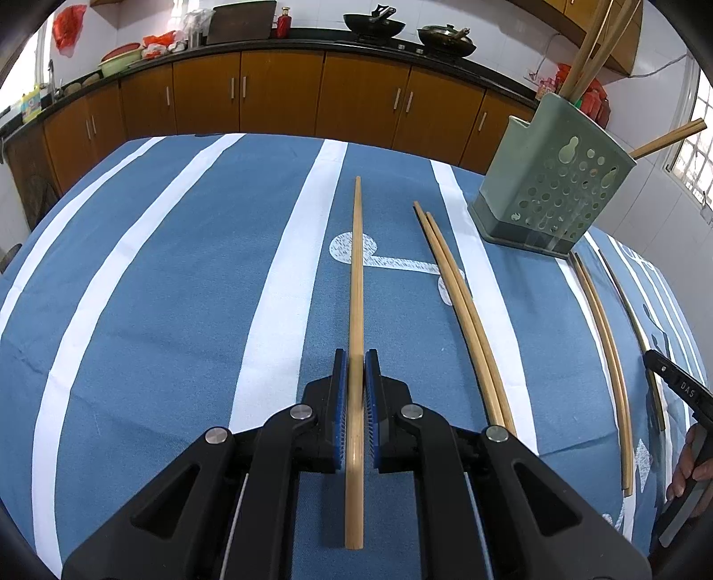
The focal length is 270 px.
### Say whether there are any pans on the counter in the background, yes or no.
Yes, there are.

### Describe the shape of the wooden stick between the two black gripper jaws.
It is long, straight and thin, like a slender rod.

### distance from camera to the green perforated utensil holder at (x=553, y=183) in inches? Roughly is fine. Leave out the unit.
7

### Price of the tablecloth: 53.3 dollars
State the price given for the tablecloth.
53.3 dollars

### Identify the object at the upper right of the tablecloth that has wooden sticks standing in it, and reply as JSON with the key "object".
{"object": "green perforated utensil holder"}

